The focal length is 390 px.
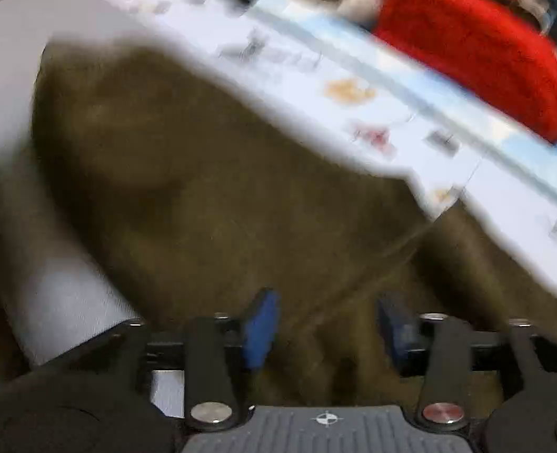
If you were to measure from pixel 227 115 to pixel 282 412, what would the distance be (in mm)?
321

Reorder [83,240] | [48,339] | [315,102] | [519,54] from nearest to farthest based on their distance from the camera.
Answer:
[48,339]
[83,240]
[315,102]
[519,54]

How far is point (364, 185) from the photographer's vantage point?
1.108ft

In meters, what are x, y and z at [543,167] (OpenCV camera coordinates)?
(0.547, -0.119, 0.682)

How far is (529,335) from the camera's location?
0.252 feet

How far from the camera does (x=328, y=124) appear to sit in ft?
1.611

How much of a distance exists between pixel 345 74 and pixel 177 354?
674 mm

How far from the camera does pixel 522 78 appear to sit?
771mm

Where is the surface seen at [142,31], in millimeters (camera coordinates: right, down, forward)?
(-221, -297, 540)

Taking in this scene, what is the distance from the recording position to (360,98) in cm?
60.7

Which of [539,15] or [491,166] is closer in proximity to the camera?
[491,166]

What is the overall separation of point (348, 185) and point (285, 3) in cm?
86.4

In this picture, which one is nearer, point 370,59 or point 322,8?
point 370,59

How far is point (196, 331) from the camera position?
0.092 meters

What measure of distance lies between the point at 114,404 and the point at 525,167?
77.9cm

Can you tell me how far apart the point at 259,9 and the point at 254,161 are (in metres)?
0.702

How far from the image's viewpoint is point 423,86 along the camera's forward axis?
780mm

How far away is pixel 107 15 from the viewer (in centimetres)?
55.4

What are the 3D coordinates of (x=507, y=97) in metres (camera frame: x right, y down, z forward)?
(0.562, -0.320, 0.823)

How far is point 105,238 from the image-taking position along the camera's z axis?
0.236 meters

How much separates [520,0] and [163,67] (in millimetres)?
983

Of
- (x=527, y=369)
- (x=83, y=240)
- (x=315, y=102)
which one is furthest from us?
(x=315, y=102)

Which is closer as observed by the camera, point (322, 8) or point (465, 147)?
point (465, 147)
